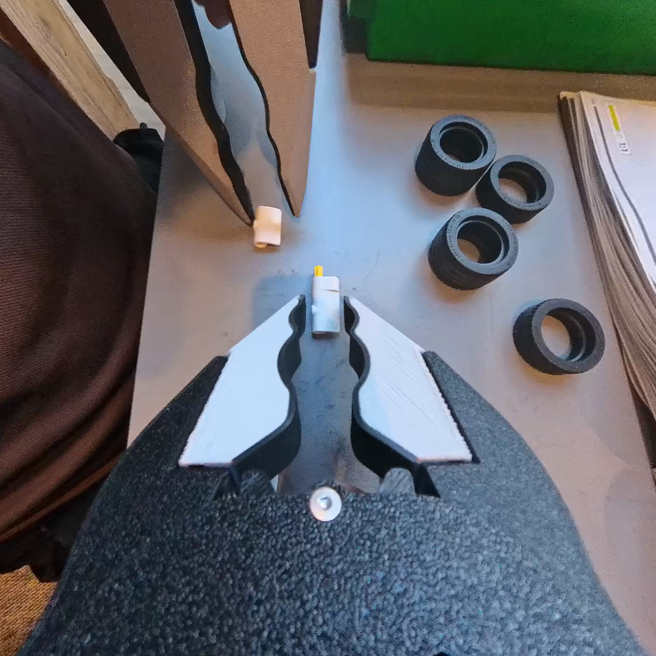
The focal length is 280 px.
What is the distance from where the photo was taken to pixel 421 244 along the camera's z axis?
0.572ft

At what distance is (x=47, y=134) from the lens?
0.149 meters

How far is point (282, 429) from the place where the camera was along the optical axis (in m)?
0.069

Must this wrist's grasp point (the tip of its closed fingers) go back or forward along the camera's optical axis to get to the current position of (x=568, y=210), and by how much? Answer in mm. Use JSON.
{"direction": "forward", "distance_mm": 35}

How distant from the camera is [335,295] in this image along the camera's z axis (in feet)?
0.512

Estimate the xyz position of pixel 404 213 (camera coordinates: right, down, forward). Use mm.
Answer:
(49, -75, 179)

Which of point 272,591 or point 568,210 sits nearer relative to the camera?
point 272,591

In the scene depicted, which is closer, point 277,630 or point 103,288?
point 277,630

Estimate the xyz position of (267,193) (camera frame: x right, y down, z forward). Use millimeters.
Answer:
(-39, -86, 176)

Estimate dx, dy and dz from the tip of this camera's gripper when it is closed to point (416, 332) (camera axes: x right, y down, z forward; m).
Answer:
(0.052, 0.017, 0.008)

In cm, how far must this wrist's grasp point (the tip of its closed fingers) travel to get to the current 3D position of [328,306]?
0.3

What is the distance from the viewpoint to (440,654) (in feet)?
0.120

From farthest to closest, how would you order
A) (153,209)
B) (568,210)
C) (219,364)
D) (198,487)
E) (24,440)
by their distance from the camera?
1. (153,209)
2. (568,210)
3. (24,440)
4. (219,364)
5. (198,487)

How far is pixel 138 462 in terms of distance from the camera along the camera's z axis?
0.062 metres

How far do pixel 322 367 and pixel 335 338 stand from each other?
0.059 ft

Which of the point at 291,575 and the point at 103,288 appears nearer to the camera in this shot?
the point at 291,575

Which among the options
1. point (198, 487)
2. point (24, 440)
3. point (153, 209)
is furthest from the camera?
point (153, 209)

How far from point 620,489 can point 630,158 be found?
0.208 m

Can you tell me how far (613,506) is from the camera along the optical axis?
5.67 inches

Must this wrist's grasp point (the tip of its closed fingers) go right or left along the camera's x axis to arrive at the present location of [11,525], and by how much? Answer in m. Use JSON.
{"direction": "left", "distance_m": 0.183}

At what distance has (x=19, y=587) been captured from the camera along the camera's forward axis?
66.1 centimetres

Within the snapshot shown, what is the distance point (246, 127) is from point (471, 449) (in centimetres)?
22.3

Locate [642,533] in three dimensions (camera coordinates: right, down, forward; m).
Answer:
(0.162, 0.106, 0.142)

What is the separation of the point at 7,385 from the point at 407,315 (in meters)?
0.197

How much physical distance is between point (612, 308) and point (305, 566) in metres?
0.225

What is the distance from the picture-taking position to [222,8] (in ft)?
0.421

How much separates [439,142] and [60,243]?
0.231 meters
